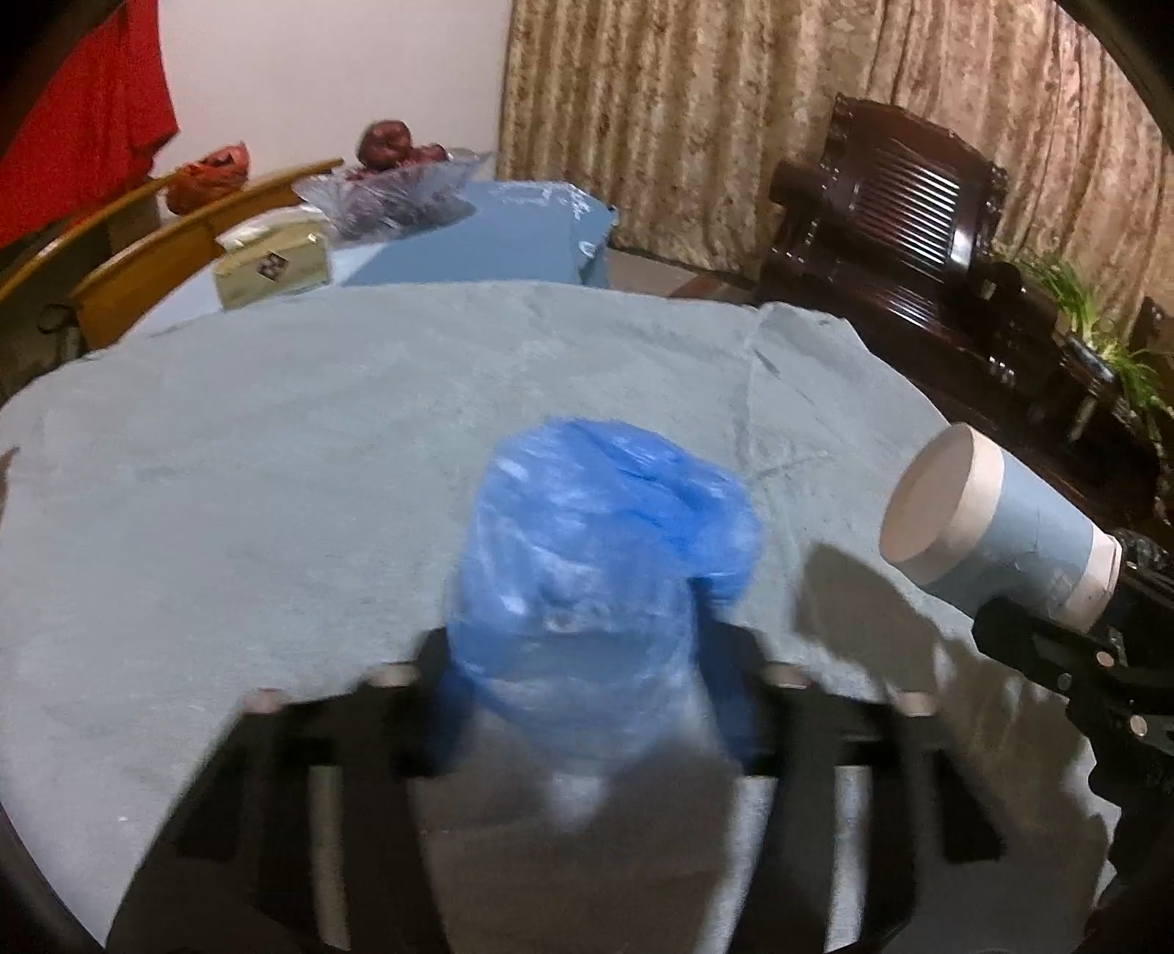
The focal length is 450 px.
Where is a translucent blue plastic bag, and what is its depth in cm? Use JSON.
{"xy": [593, 528], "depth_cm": 10.1}
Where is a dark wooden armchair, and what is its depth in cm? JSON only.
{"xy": [886, 233], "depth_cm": 113.9}
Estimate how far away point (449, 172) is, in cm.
40.7
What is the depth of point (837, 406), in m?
0.243
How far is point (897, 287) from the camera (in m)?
1.097
